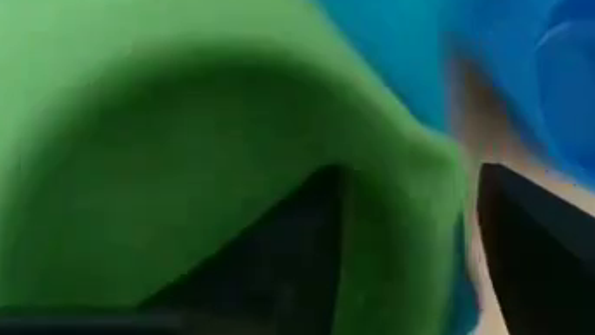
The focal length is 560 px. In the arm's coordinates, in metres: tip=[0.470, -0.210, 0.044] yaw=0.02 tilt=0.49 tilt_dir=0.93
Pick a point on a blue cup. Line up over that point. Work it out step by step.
Blue cup: pixel (590, 30)
Spot straight below the gripper: (410, 197)
Error right in the image ≈ 0.071 m
Error up in the image ≈ 0.041 m
Image right, in the arm's axes = (cos(yaw), sin(yaw)) = (cos(0.02), sin(0.02)) = (1.000, 0.020)
Image up, in the arm's axes = (-sin(yaw), cos(yaw)) = (-0.020, 1.000)
Move = error right · image right + error up · image up = 0.071 · (1.000, 0.020) + 0.041 · (-0.020, 1.000) = (0.070, 0.042) m
Goal = tip + move = (0.470, -0.210) + (0.070, 0.042) = (0.540, -0.168) m
Distance to move = √(0.070² + 0.042²) = 0.082 m
Lined up to begin with (within 0.02 m)? 0.082 ≥ 0.02, so no
